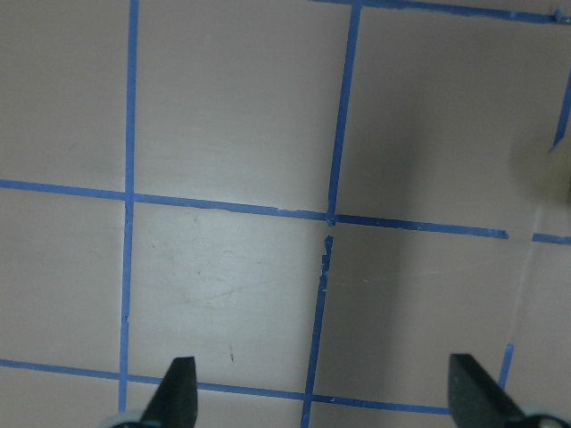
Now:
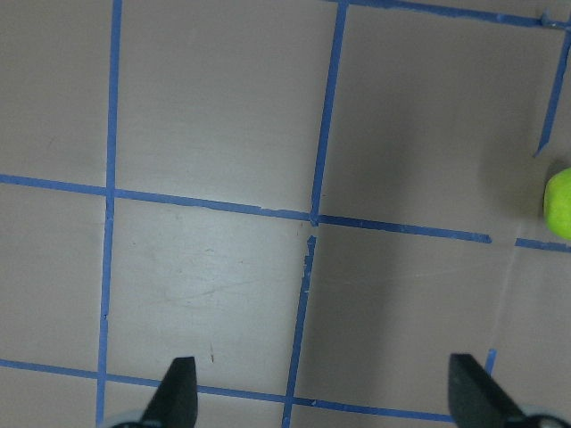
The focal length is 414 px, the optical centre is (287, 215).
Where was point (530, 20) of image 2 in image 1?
[544, 17]
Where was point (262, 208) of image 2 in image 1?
[280, 209]
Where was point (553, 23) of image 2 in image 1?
[567, 19]
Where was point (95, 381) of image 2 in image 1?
[116, 382]
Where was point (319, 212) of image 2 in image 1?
[336, 212]
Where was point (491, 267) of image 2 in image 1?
[507, 263]
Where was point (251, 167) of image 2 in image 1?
[267, 168]
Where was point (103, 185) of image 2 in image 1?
[123, 189]
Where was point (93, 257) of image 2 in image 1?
[113, 260]
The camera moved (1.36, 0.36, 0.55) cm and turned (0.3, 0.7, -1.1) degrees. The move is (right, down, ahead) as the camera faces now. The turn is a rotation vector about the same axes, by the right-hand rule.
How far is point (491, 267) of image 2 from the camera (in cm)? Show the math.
In image 1: (507, 263)
Lens distortion: small
With the camera's turn undone = (507, 263) rotated by (-0.3, -0.7, 1.1) degrees = (500, 269)
Shift in x = 500 - 491 = 9 px, too small to triangulate
Depth by eye: about 49.0 cm
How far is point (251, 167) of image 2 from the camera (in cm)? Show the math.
In image 1: (267, 168)
Lens distortion: small
With the camera's turn undone = (267, 168) rotated by (-0.3, -0.7, 1.1) degrees = (263, 170)
Shift in x = 263 - 251 = 12 px
Pixels from centre = 263 - 287 = -24 px
Depth = (focal length * move right - pixels from centre * move ahead) / shift = (414 * 1.36 - (-24) * 0.55) / 12 = (563.04 - (-13.2)) / 12 = 576.24 / 12 = 48.0 cm
